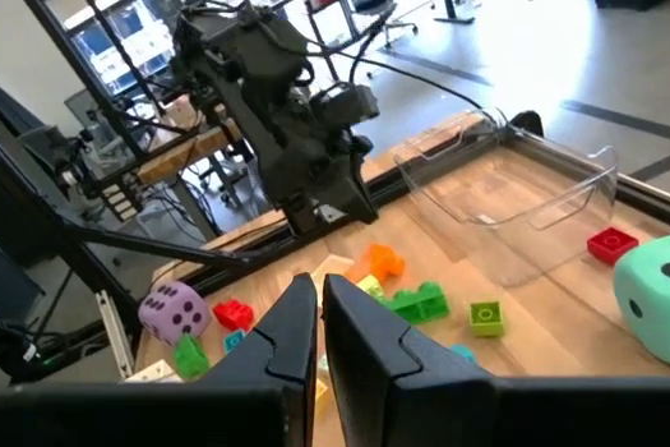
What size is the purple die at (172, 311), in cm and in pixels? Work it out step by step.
True size ≈ 10.8 cm
Endpoints: (151, 290), (197, 336)
Size in pixels = sqrt((197 - 151)^2 + (336 - 290)^2) = 65 px
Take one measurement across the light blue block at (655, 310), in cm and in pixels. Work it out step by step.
True size ≈ 9.7 cm
Endpoints: (655, 240), (655, 355)
Size in pixels = 355 - 240 = 115 px
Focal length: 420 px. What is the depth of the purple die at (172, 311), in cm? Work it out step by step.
Distance from the camera = focal length * true size / size in pixels = 420 * 10.8 / 65 = 69.8 cm
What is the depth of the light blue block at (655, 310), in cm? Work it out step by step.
Distance from the camera = focal length * true size / size in pixels = 420 * 9.7 / 115 = 35.4 cm
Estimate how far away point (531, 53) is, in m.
3.086
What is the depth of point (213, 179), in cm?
321.6
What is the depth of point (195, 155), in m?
1.663
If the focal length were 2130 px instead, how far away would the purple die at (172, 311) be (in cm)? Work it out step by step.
Distance from the camera = focal length * true size / size in pixels = 2130 * 10.8 / 65 = 353.9 cm
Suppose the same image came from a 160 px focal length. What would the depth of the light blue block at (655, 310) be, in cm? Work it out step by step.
Distance from the camera = focal length * true size / size in pixels = 160 * 9.7 / 115 = 13.5 cm
